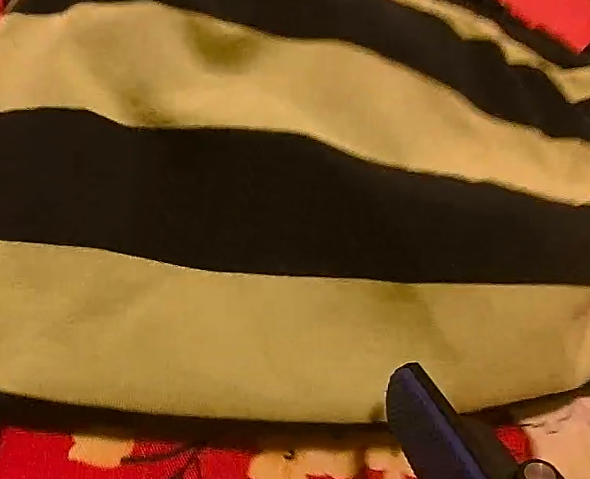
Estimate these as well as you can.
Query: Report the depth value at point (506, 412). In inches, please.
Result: 6.5 inches
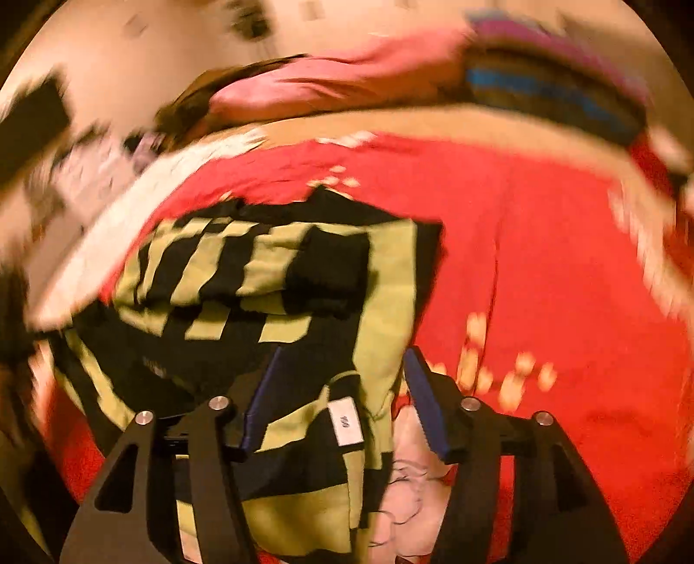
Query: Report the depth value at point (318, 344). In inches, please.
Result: 7.5 inches
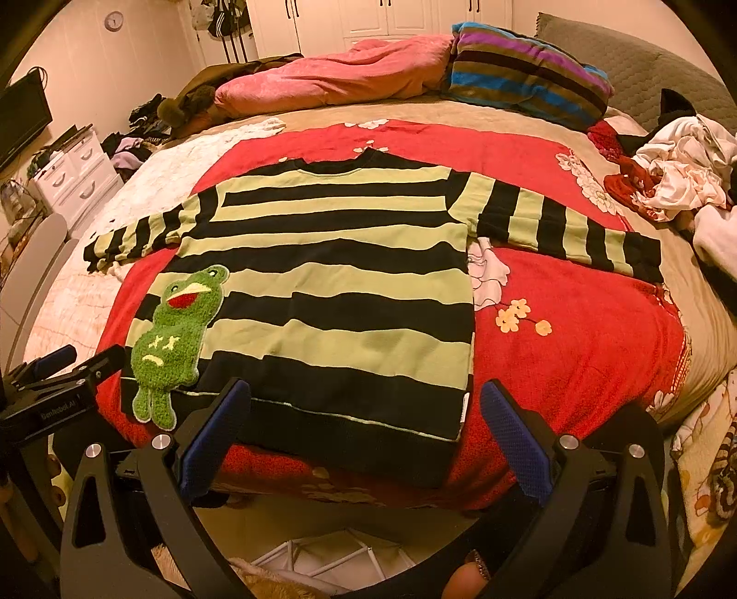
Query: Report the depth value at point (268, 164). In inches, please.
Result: 20.2 inches
